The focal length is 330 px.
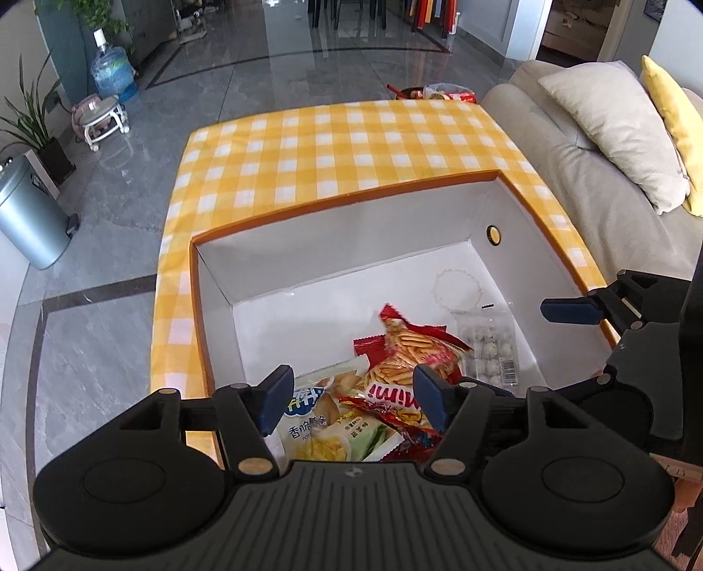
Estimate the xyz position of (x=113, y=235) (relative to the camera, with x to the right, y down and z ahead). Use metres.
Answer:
(-0.829, -0.202, 0.894)

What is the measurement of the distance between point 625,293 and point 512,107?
0.737 meters

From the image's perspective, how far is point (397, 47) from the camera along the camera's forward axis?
1.755 m

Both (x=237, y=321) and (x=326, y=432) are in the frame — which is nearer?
(x=326, y=432)

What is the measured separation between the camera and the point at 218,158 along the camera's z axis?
0.452 m

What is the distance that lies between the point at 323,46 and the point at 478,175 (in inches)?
84.37

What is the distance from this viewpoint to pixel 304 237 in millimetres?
281

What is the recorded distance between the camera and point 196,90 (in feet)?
4.633

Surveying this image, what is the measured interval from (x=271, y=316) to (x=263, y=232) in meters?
0.100

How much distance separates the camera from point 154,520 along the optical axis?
39 mm

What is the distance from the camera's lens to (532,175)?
459mm

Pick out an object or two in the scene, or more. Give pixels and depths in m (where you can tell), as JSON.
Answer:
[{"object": "clear round scalloped lid", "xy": [457, 285]}, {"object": "red Mimi stick-snack bag", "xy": [408, 351], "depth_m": 0.238}, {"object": "pale chip bag", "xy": [325, 421], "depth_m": 0.225}, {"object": "beige sofa", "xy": [592, 176], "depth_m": 0.511}]

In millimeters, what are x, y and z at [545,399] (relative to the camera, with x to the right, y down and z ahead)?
(58, 32, 84)

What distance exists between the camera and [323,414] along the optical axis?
227 mm

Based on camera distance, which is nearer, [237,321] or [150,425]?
[150,425]

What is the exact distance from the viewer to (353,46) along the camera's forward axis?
1.734m

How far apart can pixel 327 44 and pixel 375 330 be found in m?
2.248

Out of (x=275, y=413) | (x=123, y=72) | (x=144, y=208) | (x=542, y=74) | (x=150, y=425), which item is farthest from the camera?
(x=123, y=72)
